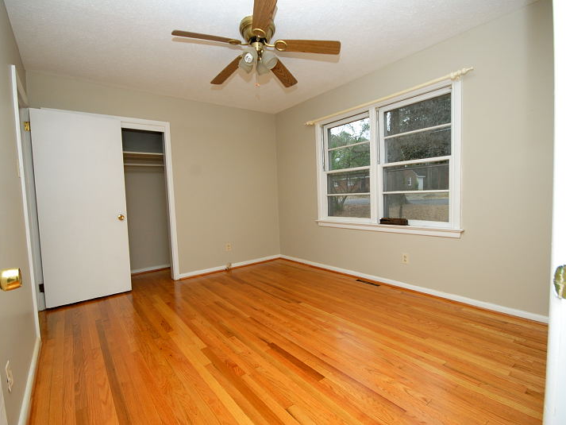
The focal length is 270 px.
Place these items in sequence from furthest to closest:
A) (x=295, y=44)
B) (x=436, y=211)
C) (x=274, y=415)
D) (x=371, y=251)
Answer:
(x=371, y=251)
(x=436, y=211)
(x=295, y=44)
(x=274, y=415)

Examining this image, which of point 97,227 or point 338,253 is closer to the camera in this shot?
point 97,227

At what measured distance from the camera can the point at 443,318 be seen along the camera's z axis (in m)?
2.50

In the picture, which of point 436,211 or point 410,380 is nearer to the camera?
point 410,380

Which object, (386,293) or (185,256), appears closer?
(386,293)

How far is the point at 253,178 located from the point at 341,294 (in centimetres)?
242

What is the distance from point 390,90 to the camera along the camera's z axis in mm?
3184

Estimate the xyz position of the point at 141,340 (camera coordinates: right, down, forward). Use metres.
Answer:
(-1.17, 1.06, 2.22)

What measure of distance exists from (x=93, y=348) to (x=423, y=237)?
10.7 feet

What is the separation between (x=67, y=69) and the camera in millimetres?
2871

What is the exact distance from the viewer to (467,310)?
8.65 ft

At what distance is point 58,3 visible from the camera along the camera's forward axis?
1.94m

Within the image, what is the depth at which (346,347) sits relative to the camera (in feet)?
6.79

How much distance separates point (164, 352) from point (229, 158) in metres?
2.99

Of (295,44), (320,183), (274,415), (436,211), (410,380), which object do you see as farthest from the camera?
(320,183)

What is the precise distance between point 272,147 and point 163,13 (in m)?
2.87

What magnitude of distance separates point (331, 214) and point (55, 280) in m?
3.53

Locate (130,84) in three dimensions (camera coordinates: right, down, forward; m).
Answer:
(-1.89, -1.58, 3.32)

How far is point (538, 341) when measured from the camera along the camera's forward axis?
2085mm

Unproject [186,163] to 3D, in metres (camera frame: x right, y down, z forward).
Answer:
(-1.40, -0.71, 3.91)

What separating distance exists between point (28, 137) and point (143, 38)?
1.64 metres

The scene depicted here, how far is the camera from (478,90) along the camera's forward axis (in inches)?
101

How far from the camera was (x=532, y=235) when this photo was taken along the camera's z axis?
2.36 m
